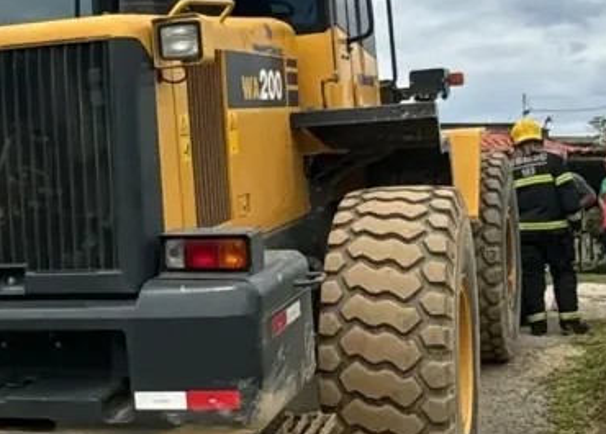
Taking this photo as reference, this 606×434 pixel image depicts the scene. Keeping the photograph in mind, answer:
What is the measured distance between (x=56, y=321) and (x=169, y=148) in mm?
729

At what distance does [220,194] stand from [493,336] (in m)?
3.46

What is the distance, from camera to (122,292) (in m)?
3.40

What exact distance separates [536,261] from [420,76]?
3.34 meters

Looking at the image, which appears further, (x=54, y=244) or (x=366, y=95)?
(x=366, y=95)

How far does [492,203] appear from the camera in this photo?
7179mm

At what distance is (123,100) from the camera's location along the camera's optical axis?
3416 millimetres

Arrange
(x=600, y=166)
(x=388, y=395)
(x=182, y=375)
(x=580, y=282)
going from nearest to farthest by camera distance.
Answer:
(x=182, y=375) < (x=388, y=395) < (x=580, y=282) < (x=600, y=166)

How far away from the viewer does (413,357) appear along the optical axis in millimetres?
3834

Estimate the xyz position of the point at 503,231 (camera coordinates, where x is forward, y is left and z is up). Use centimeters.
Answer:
(716, -135, -10)

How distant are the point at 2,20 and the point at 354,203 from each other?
2.15 meters

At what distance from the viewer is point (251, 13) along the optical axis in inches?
198

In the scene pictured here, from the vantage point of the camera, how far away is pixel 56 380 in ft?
11.5

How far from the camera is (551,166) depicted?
29.7 feet

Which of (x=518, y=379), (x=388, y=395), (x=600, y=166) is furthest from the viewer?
(x=600, y=166)

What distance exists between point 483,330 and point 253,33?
3.25m

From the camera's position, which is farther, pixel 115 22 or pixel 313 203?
pixel 313 203

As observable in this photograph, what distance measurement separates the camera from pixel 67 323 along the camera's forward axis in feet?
11.0

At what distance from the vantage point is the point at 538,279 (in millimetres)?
8915

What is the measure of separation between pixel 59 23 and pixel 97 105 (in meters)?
0.33

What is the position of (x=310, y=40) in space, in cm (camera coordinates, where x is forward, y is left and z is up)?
(507, -4, 86)

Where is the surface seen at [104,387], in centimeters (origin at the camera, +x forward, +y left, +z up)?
(341, 65, -56)

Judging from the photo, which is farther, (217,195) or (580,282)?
(580,282)
